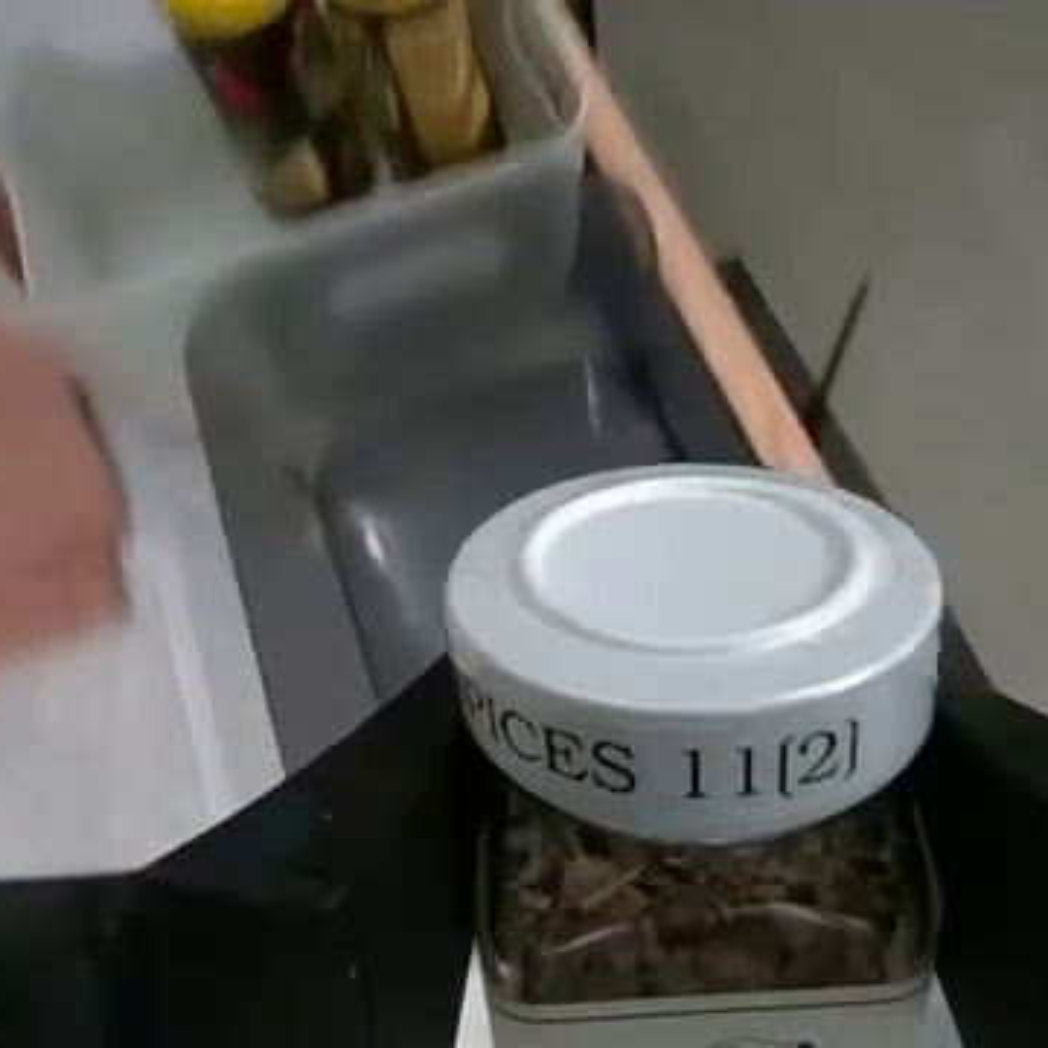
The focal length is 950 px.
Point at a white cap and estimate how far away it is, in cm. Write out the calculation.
Pixel: (694, 606)
Edges: (452, 655), (935, 655)
Span in pixels = 935 - 452 = 483 px
Real span ≈ 3.9 cm
Depth = focal length * real span / span in pixels = 950 * 3.9 / 483 = 7.7 cm
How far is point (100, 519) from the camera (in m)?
0.32
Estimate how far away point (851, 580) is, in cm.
7.9
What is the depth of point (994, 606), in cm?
118.4
